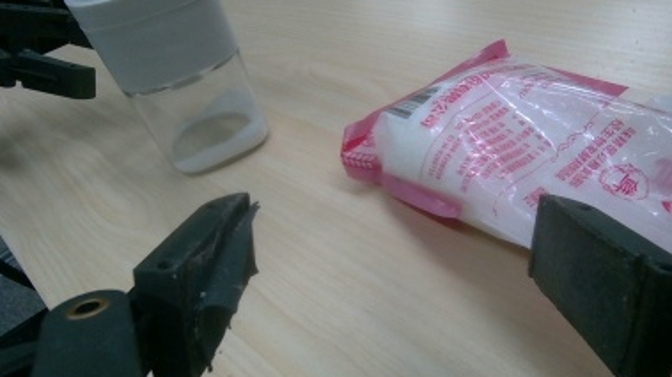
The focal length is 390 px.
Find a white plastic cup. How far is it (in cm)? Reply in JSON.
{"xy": [151, 16], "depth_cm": 20.6}
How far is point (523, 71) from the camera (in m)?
0.200
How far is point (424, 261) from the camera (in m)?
0.187
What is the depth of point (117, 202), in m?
0.261
